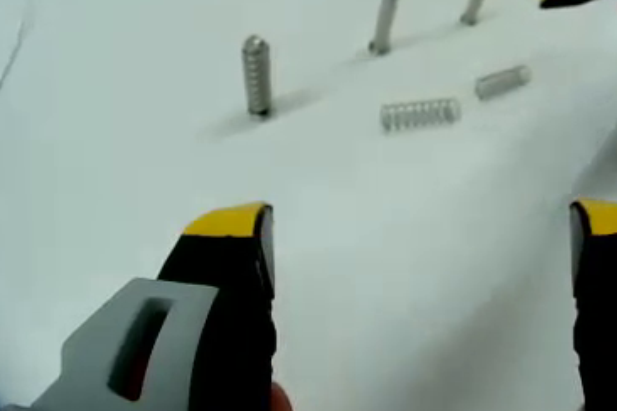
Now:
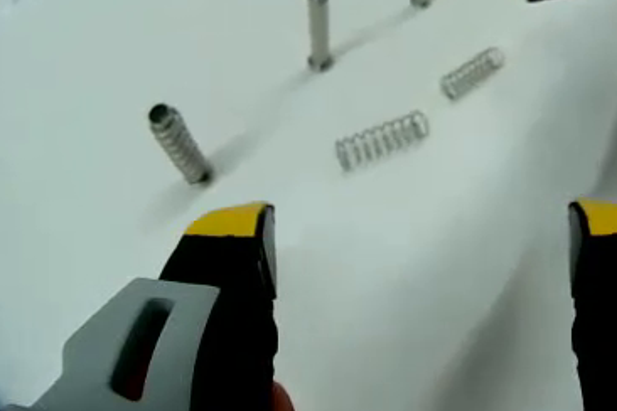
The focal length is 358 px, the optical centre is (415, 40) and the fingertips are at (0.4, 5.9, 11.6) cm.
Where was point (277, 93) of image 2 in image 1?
[338, 64]
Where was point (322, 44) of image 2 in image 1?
[385, 33]
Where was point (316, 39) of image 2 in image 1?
[381, 27]
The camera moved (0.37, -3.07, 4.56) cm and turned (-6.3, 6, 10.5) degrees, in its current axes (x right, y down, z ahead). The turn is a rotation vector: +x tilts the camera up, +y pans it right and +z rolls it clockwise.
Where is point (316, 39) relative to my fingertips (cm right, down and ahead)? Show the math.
In image 1: (381, 27)
Lens distortion: small
Without the rotation = (381, 27) rotated by (6.3, -6, -10.5) degrees = (337, -3)
Shift in y = -3 − 39 = -42 px
Pixels from centre = -3 − 40 = -43 px
Depth = (focal length × move down − pixels from centre × move ahead) / shift = (358 × (-3.07) − (-43) × 4.56) / (-42) = (-1099.06 − (-196.08)) / (-42) = -902.98 / (-42) = 21.5 cm
Right of the camera ≈ -6.2 cm
Down from the camera ≈ -0.1 cm
From the fingertips = (right, down, depth) − fingertips = (-6.2, -0.1, 21.5) − (0.4, 5.9, 11.6) = (-6.6, -6.0, 9.9) cm
Between the fingers? no
